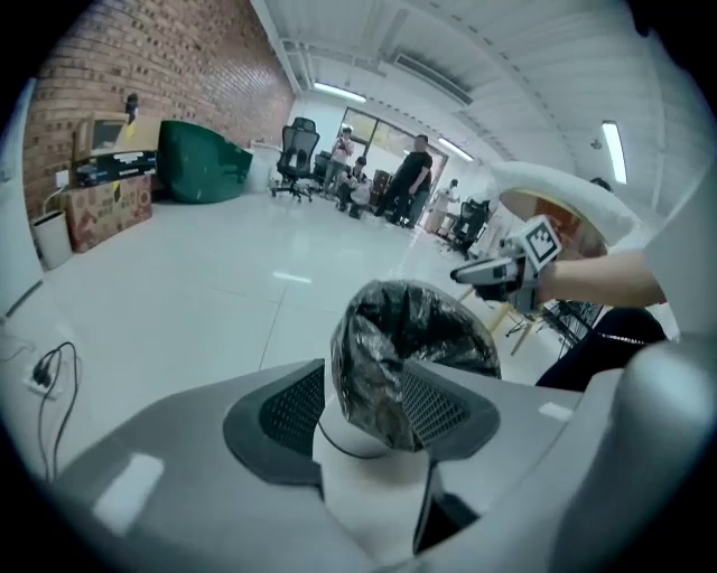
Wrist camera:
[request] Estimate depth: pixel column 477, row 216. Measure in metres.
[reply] ~2.736m
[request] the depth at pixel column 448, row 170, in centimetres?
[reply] ~434.4cm
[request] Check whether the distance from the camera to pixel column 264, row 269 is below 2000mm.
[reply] yes
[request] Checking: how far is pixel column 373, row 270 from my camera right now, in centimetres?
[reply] ~111.0cm
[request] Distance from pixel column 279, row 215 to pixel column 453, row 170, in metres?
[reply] ~5.371m
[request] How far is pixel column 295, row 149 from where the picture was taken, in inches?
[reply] ~73.7in
